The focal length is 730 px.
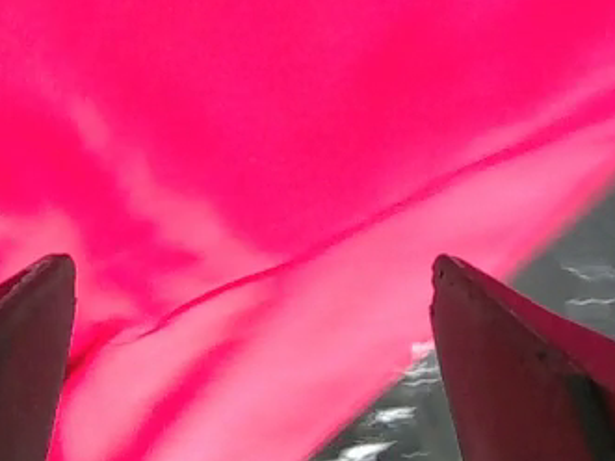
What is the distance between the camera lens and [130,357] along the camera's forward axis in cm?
20.2

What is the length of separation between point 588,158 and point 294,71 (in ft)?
0.284

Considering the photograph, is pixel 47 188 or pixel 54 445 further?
pixel 54 445

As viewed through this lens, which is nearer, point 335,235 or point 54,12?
point 54,12

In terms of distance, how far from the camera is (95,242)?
7.36 inches

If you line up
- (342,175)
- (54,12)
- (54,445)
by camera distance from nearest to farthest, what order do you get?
(54,12) < (342,175) < (54,445)

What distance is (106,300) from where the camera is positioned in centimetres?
19.4

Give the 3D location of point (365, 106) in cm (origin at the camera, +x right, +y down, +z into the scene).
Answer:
(1.4, -3.1, 18.2)

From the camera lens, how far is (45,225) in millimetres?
182

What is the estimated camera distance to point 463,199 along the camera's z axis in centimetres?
19.5

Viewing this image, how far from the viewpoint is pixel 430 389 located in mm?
252

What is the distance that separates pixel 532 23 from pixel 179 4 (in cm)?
8.7

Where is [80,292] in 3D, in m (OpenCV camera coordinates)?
(-0.061, 0.017, 0.192)

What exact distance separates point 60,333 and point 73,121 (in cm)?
5.4

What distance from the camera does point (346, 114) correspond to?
18.2 centimetres

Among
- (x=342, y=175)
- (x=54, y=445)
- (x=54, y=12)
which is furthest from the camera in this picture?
(x=54, y=445)

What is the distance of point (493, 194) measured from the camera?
0.647 feet

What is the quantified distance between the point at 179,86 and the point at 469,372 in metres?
0.092

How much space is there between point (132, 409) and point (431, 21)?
0.135m

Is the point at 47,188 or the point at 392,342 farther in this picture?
the point at 392,342

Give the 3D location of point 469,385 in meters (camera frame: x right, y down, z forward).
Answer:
(0.028, 0.027, 0.131)

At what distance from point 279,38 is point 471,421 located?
0.094 metres

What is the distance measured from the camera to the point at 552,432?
95mm
